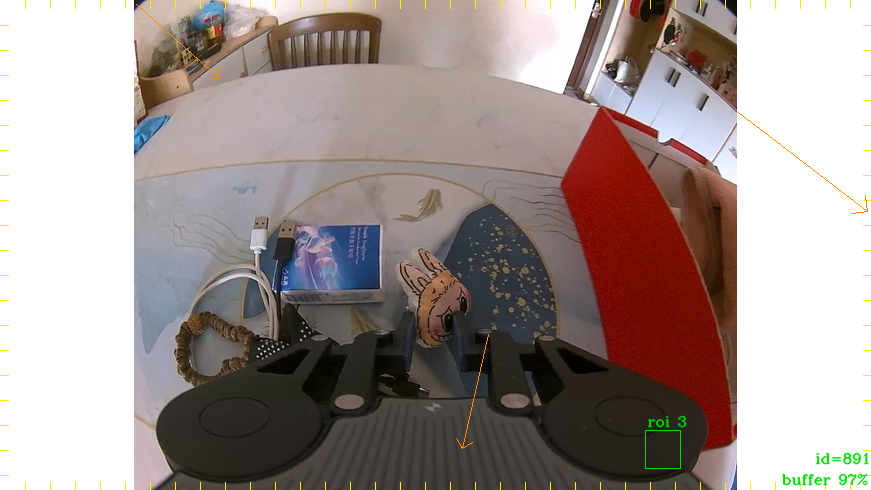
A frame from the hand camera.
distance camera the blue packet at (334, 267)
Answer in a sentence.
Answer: It's roughly 174 millimetres from the lens.
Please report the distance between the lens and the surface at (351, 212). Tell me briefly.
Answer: 235 millimetres.
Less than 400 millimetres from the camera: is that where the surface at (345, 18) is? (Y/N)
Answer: N
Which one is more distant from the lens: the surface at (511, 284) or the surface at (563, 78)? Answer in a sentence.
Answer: I'd go with the surface at (563, 78).
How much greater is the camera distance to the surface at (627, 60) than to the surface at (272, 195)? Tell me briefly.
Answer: About 1514 millimetres.
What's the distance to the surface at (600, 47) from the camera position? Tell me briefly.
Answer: Around 1837 millimetres.
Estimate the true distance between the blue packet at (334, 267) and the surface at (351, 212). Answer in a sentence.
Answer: It's about 76 millimetres.
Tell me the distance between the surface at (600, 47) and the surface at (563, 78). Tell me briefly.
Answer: Around 1779 millimetres, point to point.
